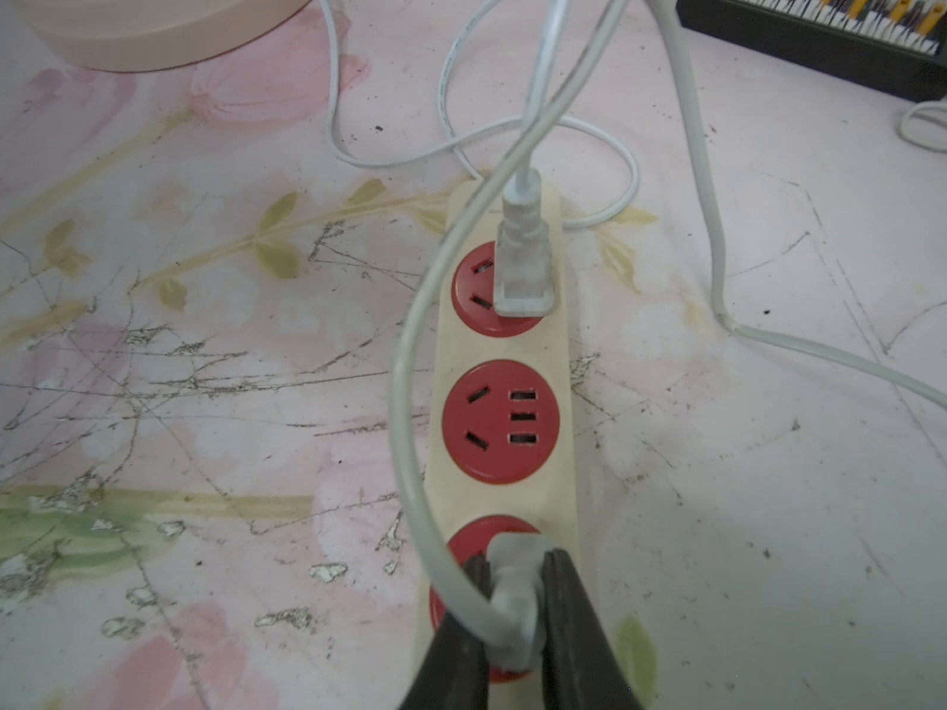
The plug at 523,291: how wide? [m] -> Probably around 0.015 m.
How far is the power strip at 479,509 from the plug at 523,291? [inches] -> Around 2.5 in, point to point.
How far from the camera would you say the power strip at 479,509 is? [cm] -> 11.7 cm.
